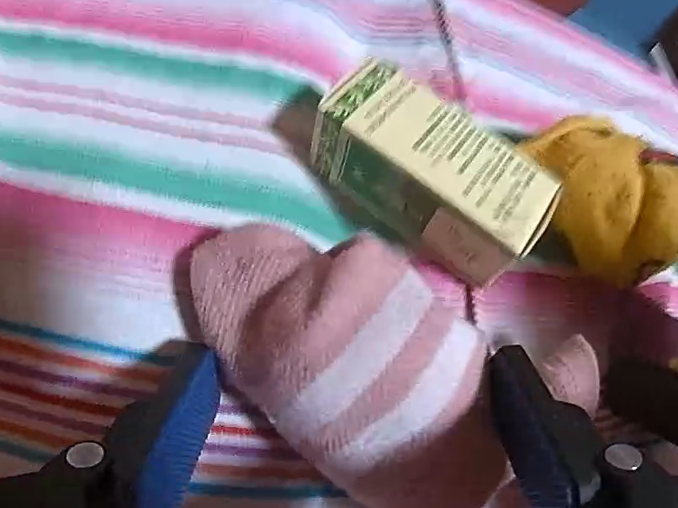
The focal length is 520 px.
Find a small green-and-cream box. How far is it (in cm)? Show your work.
Position in the image: (399, 149)
Opposite edges: (324, 98), (533, 243)
Size in the image = sqrt((533 - 324)**2 + (243 - 98)**2) = 254 px
Physical size ~ 7.2 cm
Depth = focal length * physical size / size in the image = 520 * 7.2 / 254 = 14.7 cm
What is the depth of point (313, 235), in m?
0.15
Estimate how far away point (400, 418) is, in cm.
9.9
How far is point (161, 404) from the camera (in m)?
0.09
